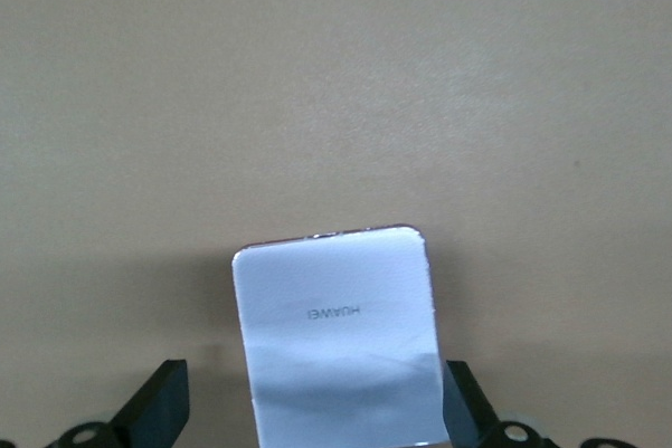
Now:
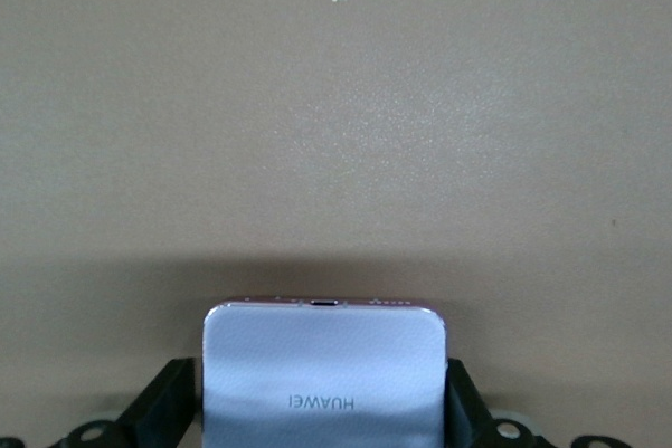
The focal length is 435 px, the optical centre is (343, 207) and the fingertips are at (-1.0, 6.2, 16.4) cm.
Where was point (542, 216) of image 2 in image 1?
[518, 159]
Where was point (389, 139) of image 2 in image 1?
[388, 100]
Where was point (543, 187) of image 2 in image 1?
[518, 135]
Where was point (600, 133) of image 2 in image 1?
[565, 89]
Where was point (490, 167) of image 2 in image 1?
[472, 120]
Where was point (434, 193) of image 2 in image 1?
[426, 144]
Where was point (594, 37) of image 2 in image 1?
[557, 8]
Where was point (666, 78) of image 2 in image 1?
[619, 40]
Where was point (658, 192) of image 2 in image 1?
[613, 137]
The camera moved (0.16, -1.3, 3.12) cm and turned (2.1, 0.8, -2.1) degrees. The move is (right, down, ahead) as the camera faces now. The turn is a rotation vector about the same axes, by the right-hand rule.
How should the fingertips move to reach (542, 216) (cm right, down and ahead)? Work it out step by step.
In image 1: (518, 159)
Lens distortion: small
Corrected for the turn = (518, 159) rotated by (-2.1, -0.8, 2.1) degrees = (512, 182)
Parallax in y = 182 − 216 = -34 px
Pixels from centre = 182 − 207 = -25 px
Depth = (focal length × move down − pixels from centre × move ahead) / parallax = (435 × (-1.3) − (-25) × 3.12) / (-34) = (-565.5 − (-78)) / (-34) = -487.5 / (-34) = 14.3 cm
Right of the camera = (x − centre x) × depth / focal length = (542 − 343) × 14.3 / 435 = 6.5 cm
Down from the camera = (y − centre y) × depth / focal length = (216 − 207) × 14.3 / 435 = 0.3 cm
Offset = (right, down, depth) − fingertips = (6.5, 0.3, 14.3) − (-1.0, 6.2, 16.4) = (7.5, -5.9, -2.1) cm
Between the fingers? no
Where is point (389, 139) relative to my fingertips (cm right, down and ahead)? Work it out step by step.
In image 1: (388, 100)
Lens distortion: small
Corrected for the turn = (388, 100) rotated by (-2.1, -0.8, 2.1) degrees = (385, 118)
Parallax in y = 118 − 139 = -21 px
Pixels from centre = 118 − 207 = -89 px
Depth = (focal length × move down − pixels from centre × move ahead) / parallax = (435 × (-1.3) − (-89) × 3.12) / (-21) = (-565.5 − (-277.68)) / (-21) = -287.82 / (-21) = 13.7 cm
Right of the camera = (x − centre x) × depth / focal length = (389 − 343) × 13.7 / 435 = 1.4 cm
Down from the camera = (y − centre y) × depth / focal length = (139 − 207) × 13.7 / 435 = -2.1 cm
Offset = (right, down, depth) − fingertips = (1.4, -2.1, 13.7) − (-1.0, 6.2, 16.4) = (2.4, -8.3, -2.7) cm
Between the fingers? no
